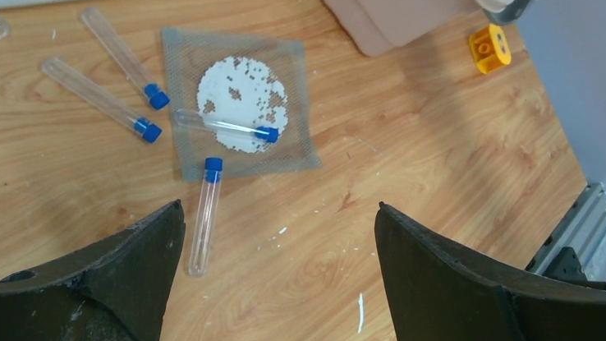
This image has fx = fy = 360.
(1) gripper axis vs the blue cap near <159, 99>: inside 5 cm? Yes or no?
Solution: No
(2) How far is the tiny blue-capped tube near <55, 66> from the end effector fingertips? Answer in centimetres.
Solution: 19.1 cm
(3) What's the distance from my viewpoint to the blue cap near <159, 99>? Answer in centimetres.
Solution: 25.7 cm
